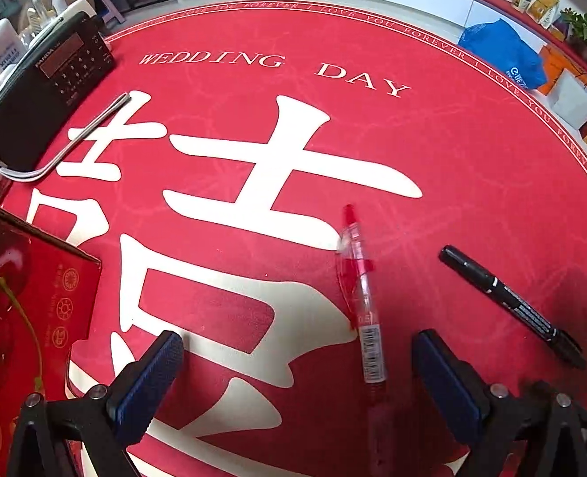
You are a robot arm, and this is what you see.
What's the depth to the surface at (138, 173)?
Estimated at 0.16 meters.
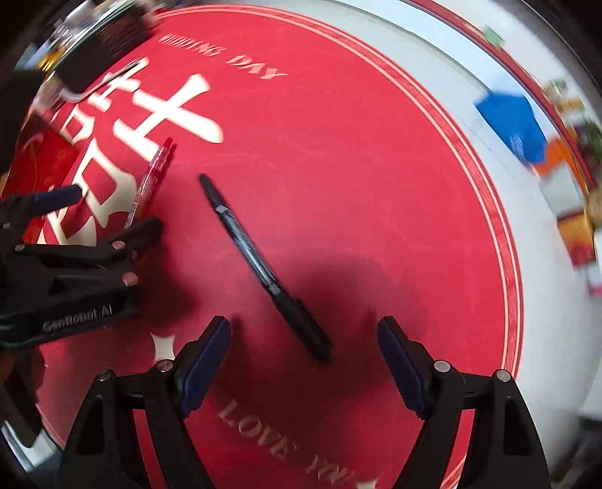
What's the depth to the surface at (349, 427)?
Estimated at 0.14 meters.
